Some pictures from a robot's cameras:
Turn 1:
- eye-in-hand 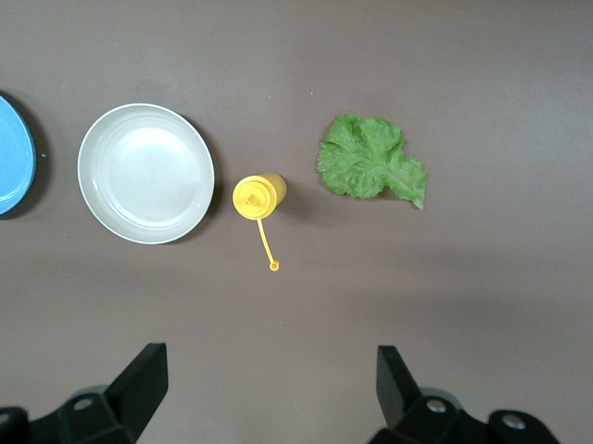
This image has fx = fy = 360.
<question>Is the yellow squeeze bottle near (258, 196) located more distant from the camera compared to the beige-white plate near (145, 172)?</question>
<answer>Nope</answer>
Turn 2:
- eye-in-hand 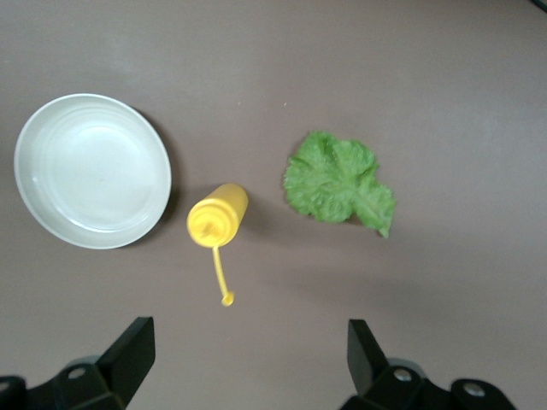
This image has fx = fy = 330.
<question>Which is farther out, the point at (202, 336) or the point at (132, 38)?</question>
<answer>The point at (202, 336)</answer>
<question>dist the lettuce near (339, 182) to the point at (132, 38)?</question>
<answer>About 31.8 cm</answer>
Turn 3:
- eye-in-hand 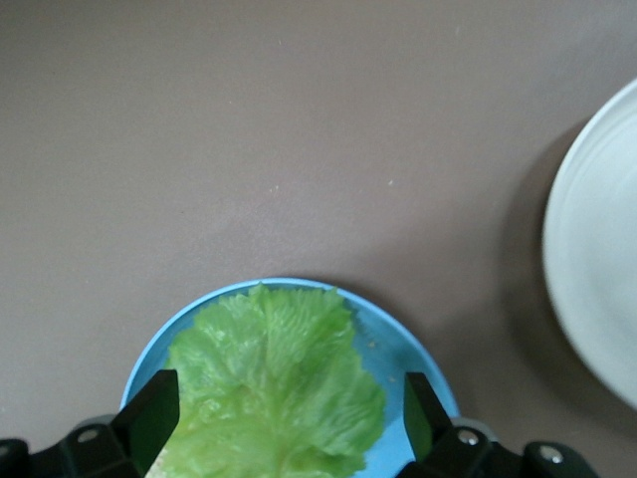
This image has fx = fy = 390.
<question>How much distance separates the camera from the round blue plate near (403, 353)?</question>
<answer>About 21.7 cm</answer>
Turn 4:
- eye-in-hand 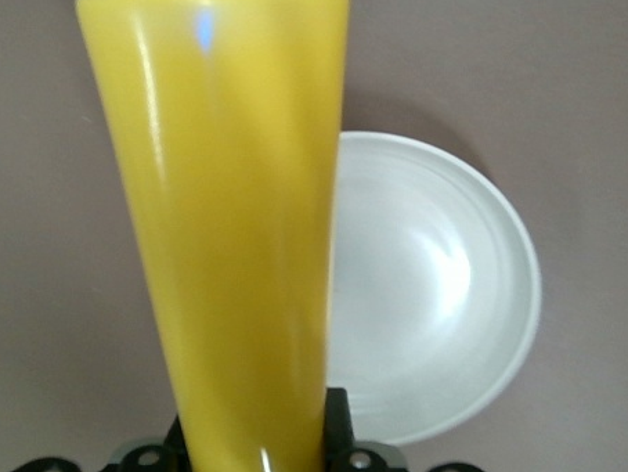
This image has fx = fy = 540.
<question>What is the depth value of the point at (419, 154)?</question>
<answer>About 26.6 cm</answer>
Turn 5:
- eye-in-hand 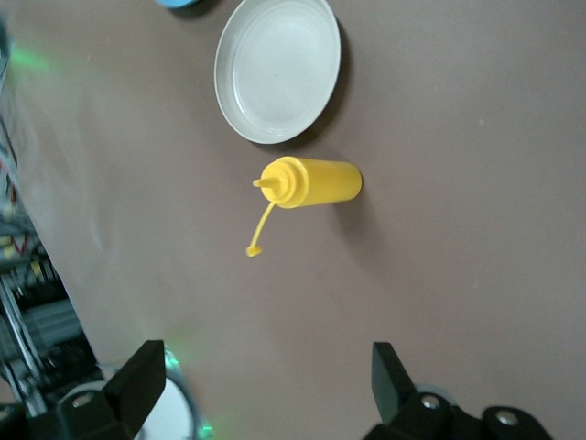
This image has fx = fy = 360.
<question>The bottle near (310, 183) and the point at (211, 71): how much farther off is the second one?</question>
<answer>About 23.0 cm</answer>
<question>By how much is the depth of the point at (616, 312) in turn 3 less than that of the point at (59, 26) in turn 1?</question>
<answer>29.4 cm</answer>
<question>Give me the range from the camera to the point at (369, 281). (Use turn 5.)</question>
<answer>About 43.2 cm</answer>
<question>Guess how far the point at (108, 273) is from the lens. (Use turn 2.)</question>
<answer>About 47.2 cm</answer>
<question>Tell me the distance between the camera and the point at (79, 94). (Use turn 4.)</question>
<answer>About 28.8 cm</answer>
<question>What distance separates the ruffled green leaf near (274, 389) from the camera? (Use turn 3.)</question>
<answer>About 20.5 cm</answer>
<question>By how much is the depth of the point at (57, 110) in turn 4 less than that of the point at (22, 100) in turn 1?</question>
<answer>22.8 cm</answer>
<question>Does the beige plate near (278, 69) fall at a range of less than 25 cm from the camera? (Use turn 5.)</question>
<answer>Nope</answer>
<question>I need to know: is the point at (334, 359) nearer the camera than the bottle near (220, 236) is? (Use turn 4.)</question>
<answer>Nope</answer>
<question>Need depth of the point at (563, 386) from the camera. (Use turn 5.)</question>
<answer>About 33.5 cm</answer>
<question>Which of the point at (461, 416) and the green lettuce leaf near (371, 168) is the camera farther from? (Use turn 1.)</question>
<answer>The green lettuce leaf near (371, 168)</answer>
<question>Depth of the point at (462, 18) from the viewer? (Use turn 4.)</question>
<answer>About 26.1 cm</answer>
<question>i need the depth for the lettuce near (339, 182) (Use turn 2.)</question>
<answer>About 42.8 cm</answer>
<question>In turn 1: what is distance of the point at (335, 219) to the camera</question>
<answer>About 52.4 cm</answer>
